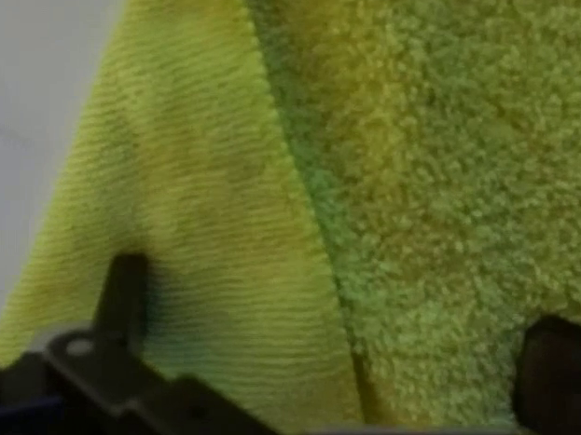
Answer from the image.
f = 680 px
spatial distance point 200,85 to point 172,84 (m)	0.006
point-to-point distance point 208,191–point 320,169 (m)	0.023
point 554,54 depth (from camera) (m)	0.123
